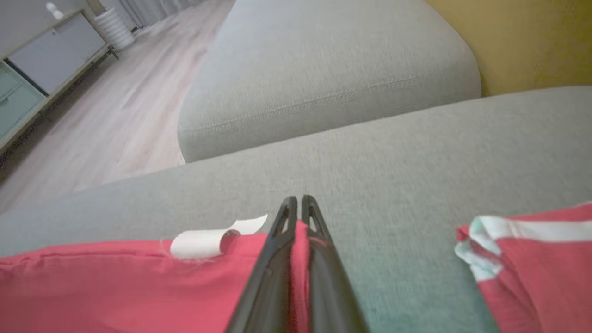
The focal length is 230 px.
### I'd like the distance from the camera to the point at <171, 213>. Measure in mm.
236 millimetres

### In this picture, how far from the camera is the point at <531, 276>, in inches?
3.5 inches

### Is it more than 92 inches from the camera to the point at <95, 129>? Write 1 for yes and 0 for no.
0

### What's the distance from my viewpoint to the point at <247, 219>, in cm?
20.2 centimetres

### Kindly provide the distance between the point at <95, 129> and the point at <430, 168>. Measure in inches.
72.5 inches

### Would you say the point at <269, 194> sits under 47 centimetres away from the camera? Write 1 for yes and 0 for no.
1

